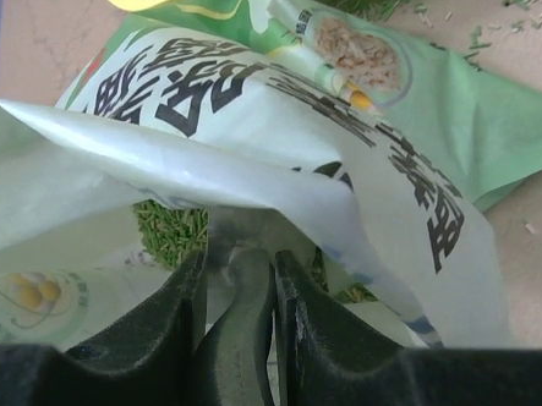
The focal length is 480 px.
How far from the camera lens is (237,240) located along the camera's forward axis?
0.150 metres

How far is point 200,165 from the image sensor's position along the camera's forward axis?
11.8 centimetres

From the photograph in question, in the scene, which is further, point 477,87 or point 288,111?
point 477,87

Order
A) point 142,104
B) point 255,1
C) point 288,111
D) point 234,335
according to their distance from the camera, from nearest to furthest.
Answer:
point 234,335 → point 288,111 → point 142,104 → point 255,1

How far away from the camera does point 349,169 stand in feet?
0.398

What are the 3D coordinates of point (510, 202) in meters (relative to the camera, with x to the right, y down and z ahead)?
(0.109, 0.000, 0.224)

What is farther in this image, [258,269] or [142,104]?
[142,104]

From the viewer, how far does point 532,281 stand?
0.716ft

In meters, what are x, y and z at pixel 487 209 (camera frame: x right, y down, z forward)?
(0.101, 0.003, 0.230)

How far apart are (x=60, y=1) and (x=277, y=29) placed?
0.394m

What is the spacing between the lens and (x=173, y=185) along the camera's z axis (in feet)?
0.398

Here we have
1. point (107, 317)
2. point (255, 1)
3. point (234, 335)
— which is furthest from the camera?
point (255, 1)

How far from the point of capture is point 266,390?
0.294ft

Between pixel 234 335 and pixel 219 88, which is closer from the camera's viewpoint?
pixel 234 335

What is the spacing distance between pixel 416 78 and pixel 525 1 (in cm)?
6.5

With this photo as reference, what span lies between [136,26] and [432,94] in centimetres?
12.9

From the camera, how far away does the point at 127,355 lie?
2.88 inches

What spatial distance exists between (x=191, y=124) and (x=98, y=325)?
9.8 centimetres

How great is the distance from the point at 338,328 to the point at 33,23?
573 mm

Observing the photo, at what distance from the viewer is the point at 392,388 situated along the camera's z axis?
4.2cm

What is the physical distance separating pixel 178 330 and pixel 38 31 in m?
0.544

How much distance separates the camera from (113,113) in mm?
161

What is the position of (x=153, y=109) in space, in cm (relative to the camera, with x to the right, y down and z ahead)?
(-3.7, -2.9, 15.0)
